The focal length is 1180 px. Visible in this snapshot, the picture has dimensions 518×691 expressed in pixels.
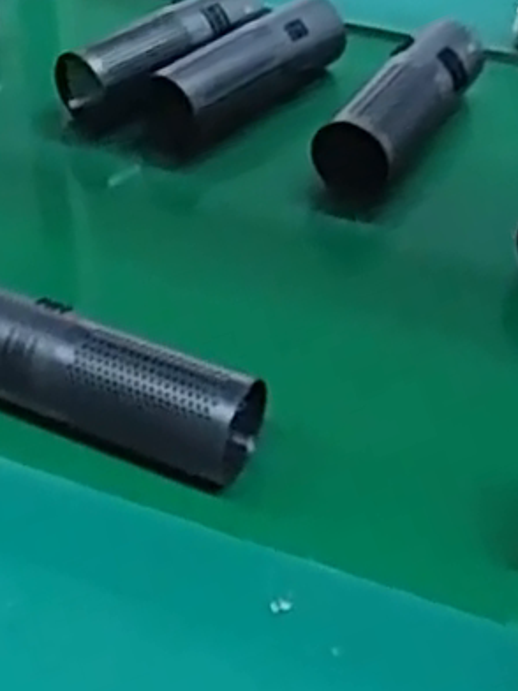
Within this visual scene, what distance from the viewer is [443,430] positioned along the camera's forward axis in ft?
2.566

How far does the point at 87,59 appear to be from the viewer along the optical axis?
2.642ft

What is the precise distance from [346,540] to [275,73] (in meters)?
0.340

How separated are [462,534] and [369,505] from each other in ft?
0.214

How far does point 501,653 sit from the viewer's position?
0.501 m

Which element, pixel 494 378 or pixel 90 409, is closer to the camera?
pixel 90 409

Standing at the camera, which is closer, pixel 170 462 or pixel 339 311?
pixel 170 462

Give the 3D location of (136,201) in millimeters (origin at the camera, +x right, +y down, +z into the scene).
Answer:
(-89, -104, 843)

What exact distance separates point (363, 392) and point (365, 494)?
0.070m

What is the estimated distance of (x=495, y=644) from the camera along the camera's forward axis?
0.506 m

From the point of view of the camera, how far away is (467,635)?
0.510 m

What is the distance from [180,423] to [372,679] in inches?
5.83

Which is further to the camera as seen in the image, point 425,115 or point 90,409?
point 425,115

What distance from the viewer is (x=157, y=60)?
0.816 meters

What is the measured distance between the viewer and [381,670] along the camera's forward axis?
1.638 feet

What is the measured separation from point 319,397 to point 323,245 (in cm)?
10.6

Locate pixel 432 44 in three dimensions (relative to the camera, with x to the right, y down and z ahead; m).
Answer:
(0.122, -0.212, 0.832)

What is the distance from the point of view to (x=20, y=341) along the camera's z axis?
1.920 feet

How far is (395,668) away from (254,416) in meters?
0.148

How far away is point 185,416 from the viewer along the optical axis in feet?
1.844

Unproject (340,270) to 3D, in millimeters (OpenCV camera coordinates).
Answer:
(54, -50, 789)
